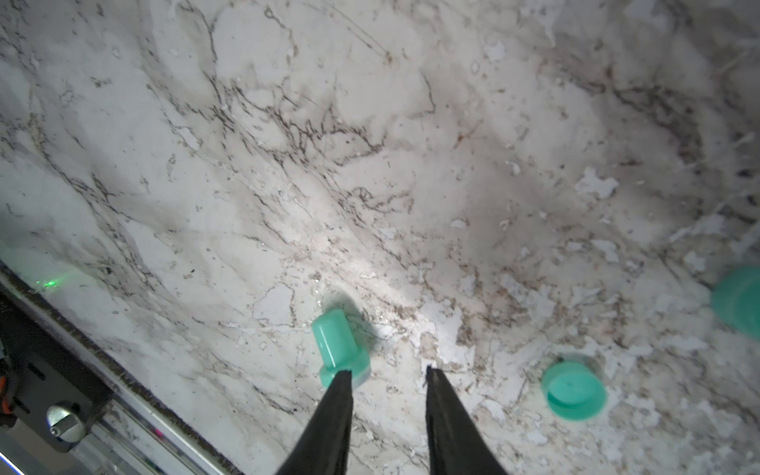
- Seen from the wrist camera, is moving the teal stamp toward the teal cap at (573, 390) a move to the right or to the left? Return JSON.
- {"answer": "right"}
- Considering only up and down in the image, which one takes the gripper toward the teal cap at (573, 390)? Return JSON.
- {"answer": "down"}
